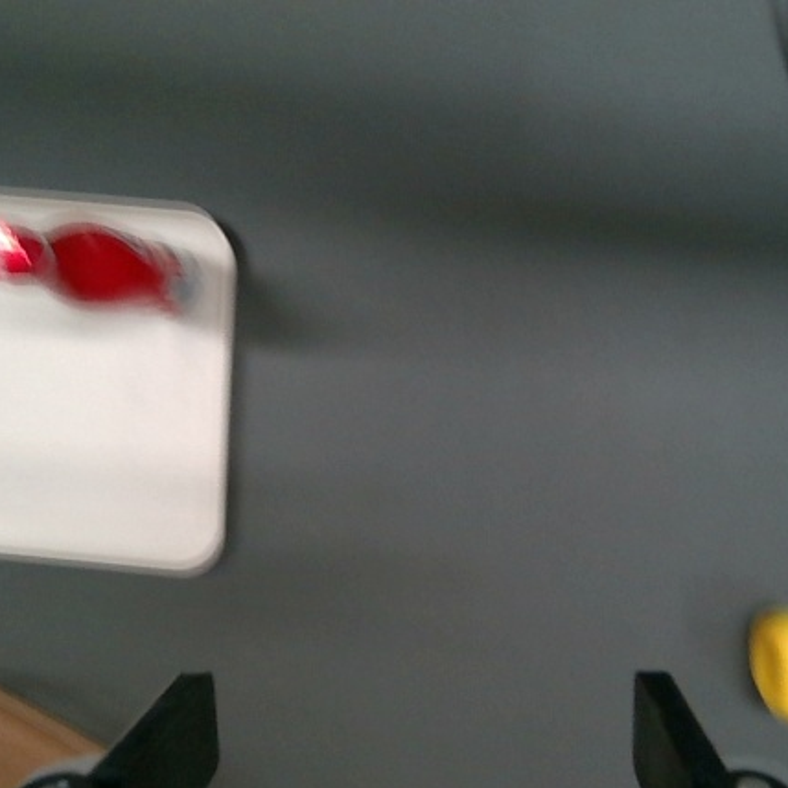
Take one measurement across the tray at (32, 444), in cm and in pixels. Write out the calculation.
Physical span ≈ 27.3 cm
Edges: (36, 558), (52, 192)
Span in the image = √((52 - 36)² + (558 - 192)²) = 366 px
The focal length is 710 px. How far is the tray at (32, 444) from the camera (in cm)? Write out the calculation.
Depth = focal length · physical span / span in the image = 710 · 27.3 / 366 = 53.0 cm
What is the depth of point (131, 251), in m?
0.401
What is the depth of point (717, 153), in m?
0.505
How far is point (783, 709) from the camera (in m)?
0.522
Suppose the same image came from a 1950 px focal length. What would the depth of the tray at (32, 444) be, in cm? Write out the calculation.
Depth = focal length · physical span / span in the image = 1950 · 27.3 / 366 = 145.5 cm
